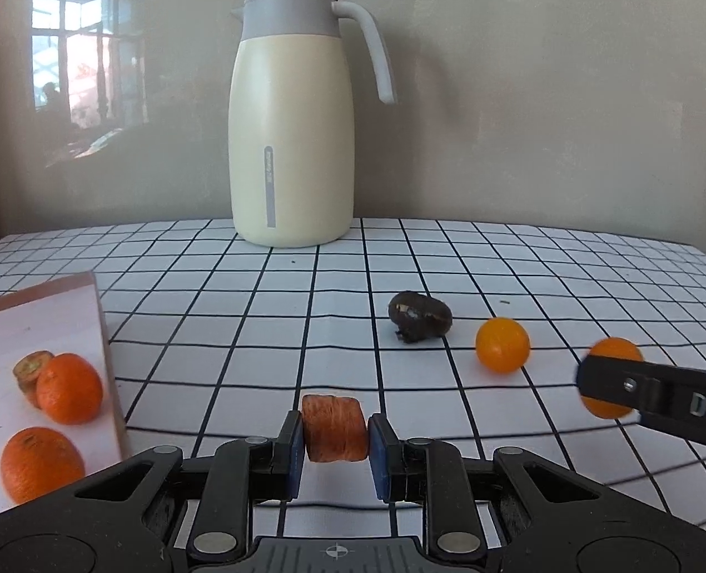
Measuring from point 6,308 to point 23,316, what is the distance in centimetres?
1.6

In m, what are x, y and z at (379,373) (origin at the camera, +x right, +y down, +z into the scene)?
(0.016, 0.052, 0.244)

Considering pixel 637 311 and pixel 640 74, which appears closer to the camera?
pixel 637 311

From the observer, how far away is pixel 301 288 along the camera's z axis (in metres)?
0.339

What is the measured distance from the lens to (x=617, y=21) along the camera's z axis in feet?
1.366

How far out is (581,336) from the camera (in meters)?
0.286

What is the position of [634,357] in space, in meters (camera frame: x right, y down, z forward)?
(0.127, 0.029, 0.154)

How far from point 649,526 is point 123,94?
63.5 cm

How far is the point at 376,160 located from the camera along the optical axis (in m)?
0.516

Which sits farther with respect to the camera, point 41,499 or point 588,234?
point 588,234

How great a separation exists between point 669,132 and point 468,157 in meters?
0.360

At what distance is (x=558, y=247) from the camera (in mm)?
454

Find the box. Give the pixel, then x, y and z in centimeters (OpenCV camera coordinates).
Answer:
[4, 384], at (-23.5, 6.1, 20.1)

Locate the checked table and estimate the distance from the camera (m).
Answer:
(227, 295), 0.327 m

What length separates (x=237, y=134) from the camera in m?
0.380

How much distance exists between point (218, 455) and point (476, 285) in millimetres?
309

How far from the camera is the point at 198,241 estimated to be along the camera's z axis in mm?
438

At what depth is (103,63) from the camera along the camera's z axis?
1.446 feet

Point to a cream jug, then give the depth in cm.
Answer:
(293,123), 36.6 cm
